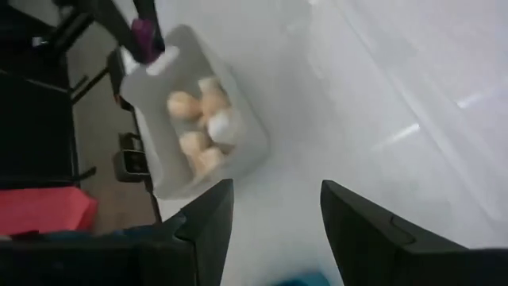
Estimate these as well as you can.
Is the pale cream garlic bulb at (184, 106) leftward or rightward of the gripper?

left

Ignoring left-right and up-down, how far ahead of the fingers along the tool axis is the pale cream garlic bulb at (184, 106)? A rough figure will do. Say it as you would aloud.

twenty-six centimetres

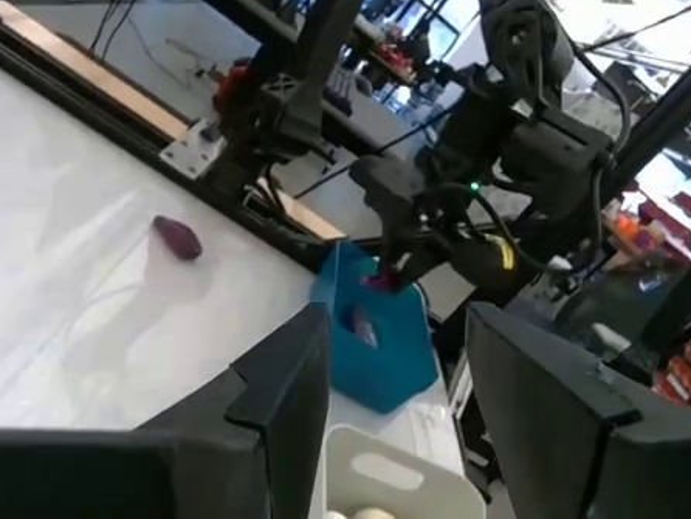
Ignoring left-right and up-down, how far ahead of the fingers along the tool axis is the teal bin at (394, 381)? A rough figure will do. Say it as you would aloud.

thirty-one centimetres

